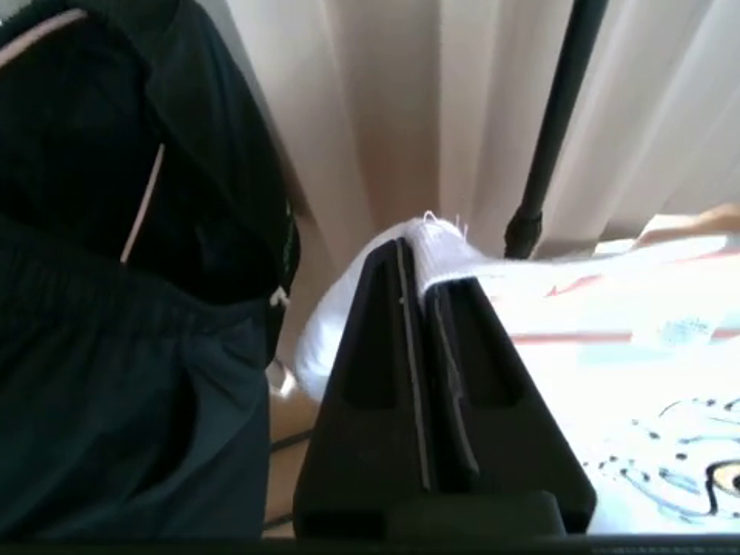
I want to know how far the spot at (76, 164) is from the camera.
about 11.9 inches

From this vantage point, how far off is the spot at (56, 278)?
about 10.1 inches

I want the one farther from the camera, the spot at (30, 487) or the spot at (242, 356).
the spot at (242, 356)

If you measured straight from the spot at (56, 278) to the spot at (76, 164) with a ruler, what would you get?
about 3.3 inches

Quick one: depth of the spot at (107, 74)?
about 12.0 inches

